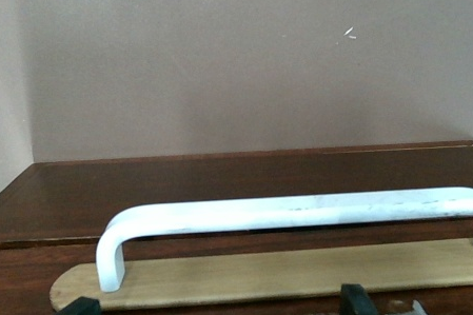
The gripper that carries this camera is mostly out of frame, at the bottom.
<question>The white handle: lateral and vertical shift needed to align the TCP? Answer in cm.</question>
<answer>right 8.6, up 4.3</answer>
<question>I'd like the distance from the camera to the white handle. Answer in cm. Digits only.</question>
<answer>15.9</answer>
